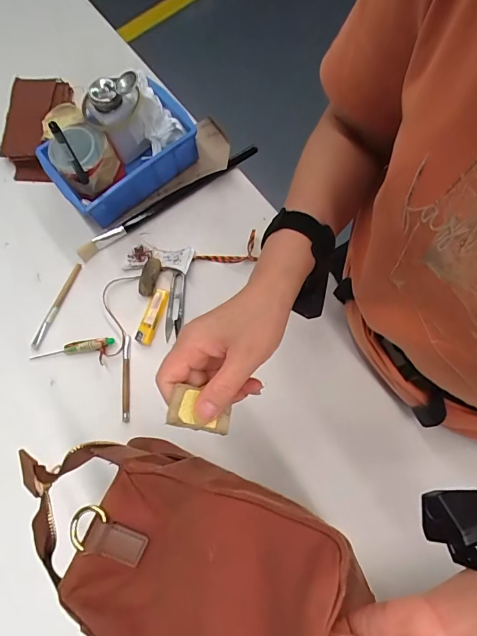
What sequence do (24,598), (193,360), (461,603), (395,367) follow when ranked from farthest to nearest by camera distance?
(24,598), (395,367), (193,360), (461,603)

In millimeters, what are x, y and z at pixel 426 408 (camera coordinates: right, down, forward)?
(190, 92, 390)

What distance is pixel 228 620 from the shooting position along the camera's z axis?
212 mm

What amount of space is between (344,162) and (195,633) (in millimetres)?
365

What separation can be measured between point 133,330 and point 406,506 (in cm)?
40.2

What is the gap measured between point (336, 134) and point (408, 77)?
0.096 meters

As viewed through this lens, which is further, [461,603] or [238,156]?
[238,156]

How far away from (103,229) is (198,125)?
0.213 meters

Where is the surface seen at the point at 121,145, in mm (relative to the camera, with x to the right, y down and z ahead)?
(-166, -245, 545)

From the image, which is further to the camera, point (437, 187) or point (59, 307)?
point (59, 307)

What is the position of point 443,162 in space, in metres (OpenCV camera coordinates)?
(0.116, -0.088, 0.218)

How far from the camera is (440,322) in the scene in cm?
27.5

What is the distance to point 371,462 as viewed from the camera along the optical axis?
46.9 cm

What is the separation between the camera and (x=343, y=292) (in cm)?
42.6

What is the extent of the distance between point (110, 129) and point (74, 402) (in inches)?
14.53

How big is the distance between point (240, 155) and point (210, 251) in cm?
15.8

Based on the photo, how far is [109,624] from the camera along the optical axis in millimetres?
238

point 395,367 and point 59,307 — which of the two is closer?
point 395,367

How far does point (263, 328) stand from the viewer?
284 millimetres

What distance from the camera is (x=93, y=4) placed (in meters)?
0.636

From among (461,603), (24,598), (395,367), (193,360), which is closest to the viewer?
(461,603)

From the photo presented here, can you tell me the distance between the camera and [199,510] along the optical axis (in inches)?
9.64

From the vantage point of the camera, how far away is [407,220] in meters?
0.252
